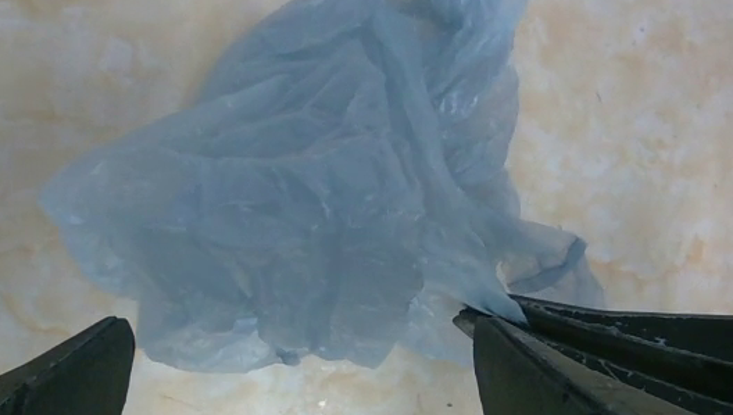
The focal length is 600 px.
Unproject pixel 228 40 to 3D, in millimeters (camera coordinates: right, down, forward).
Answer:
(-68, -81, 291)

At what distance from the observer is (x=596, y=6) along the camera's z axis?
1.274 ft

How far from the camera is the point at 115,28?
269mm

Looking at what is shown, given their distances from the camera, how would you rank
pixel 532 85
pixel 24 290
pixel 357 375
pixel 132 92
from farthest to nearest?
pixel 532 85, pixel 357 375, pixel 132 92, pixel 24 290

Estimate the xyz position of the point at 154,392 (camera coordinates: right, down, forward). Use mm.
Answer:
(-100, 87, 268)

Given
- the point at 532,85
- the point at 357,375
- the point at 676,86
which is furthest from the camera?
the point at 676,86

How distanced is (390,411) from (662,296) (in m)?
0.203

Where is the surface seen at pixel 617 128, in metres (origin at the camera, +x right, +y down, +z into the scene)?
(0.153, -0.048, 0.392)

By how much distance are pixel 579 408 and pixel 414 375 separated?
241mm

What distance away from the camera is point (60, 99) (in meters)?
0.257

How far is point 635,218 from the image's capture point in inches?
15.58

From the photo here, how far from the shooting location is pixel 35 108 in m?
0.253

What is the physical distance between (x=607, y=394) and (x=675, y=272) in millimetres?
353

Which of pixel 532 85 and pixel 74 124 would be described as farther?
pixel 532 85

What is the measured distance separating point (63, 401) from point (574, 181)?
33.2 centimetres

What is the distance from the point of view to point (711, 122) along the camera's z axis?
0.427m

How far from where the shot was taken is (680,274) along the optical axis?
41.1 centimetres

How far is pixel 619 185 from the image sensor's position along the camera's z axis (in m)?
0.391

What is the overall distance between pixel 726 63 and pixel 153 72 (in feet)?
1.234

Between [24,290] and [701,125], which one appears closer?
[24,290]

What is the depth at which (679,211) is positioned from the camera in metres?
0.412

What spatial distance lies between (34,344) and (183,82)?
5.44 inches
